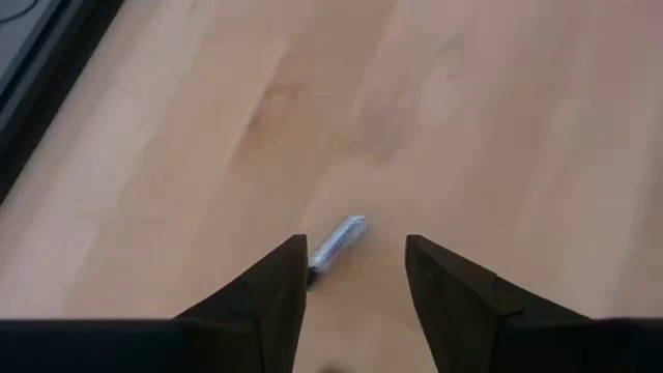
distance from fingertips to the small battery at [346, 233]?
2.2 inches
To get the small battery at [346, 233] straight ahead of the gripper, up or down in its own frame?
down
